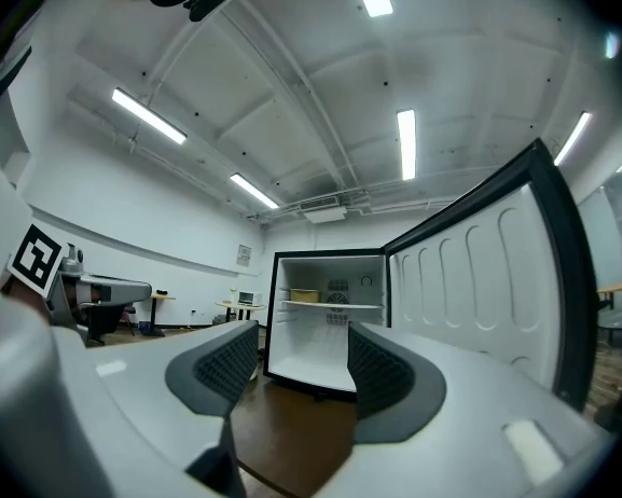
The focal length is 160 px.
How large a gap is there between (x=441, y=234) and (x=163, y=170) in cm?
415.0

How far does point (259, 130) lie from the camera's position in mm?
2238

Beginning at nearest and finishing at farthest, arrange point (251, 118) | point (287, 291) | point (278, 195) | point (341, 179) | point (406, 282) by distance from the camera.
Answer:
point (406, 282), point (287, 291), point (251, 118), point (341, 179), point (278, 195)

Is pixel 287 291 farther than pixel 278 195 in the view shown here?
No

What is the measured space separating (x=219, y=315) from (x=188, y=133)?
3.799 metres

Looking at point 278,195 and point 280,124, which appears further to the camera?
point 278,195

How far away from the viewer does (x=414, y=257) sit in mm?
337

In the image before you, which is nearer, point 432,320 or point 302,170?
point 432,320

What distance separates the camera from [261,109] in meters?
1.800

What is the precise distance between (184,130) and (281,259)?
2839mm

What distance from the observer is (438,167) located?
282.7 centimetres

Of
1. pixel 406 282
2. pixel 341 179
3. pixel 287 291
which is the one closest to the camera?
pixel 406 282

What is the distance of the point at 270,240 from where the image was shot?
4.945m

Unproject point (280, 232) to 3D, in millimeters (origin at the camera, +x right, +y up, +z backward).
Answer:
(-906, 504, -4820)

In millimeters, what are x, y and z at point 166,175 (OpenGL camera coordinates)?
(-2936, 1508, -2444)

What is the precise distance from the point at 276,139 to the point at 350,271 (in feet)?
8.916

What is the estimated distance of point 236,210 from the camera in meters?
4.112

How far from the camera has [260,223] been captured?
16.140ft

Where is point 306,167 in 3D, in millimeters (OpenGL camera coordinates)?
(-74, 1641, -3076)

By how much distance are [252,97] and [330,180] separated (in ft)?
7.304

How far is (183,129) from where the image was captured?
1.733 meters

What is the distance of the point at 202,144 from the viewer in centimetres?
204.2

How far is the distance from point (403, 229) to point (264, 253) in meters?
3.846
